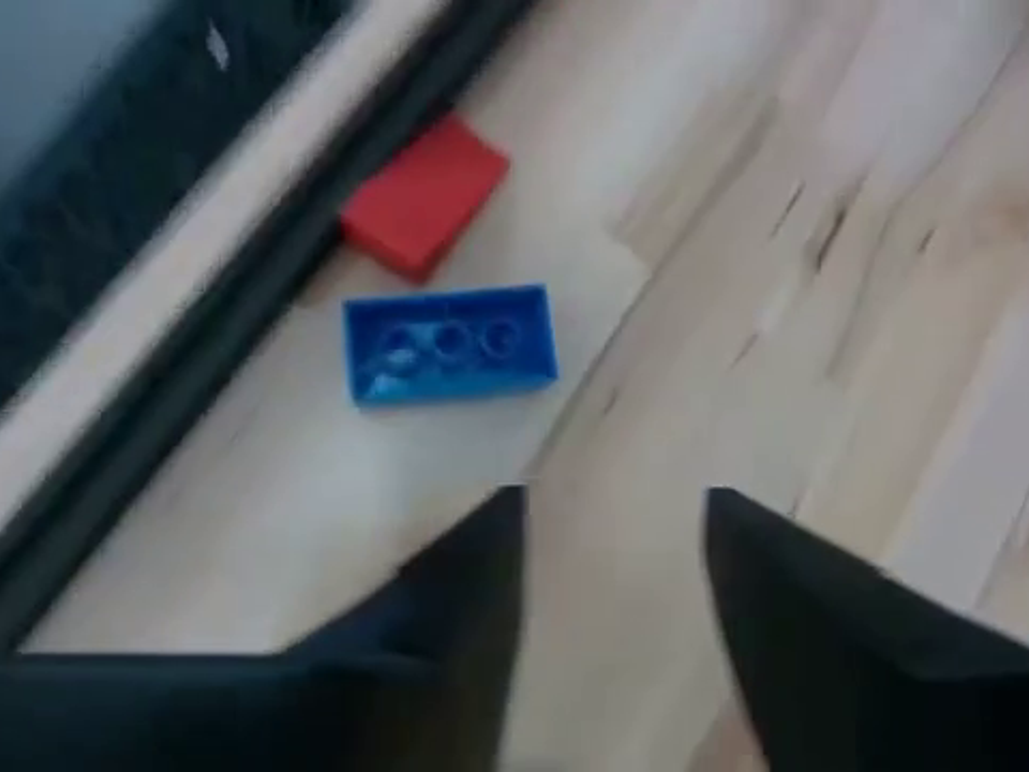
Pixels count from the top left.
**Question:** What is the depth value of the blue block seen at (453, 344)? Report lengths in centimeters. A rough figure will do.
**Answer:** 22cm.

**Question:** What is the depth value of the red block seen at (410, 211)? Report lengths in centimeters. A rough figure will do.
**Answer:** 22cm.

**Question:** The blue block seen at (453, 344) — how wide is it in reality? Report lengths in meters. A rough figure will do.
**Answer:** 0.03m.

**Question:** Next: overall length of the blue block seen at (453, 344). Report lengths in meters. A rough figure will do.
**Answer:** 0.06m.

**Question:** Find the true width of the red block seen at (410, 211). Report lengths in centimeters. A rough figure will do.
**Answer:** 3cm.

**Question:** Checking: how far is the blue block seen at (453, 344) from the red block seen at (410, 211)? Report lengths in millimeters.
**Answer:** 45mm.

